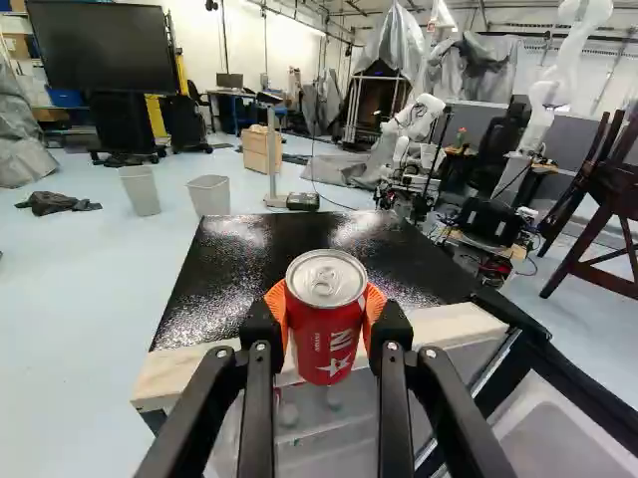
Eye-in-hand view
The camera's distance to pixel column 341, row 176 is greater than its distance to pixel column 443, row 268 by 306 cm.
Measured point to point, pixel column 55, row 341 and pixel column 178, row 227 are 118 cm apart.
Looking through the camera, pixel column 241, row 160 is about 421 cm away.
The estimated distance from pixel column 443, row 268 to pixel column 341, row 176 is 325 cm.
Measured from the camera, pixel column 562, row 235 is 264 cm away.
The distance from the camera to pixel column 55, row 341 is 107 cm.
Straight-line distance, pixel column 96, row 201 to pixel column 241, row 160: 230 cm.
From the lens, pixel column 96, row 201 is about 234 cm away.
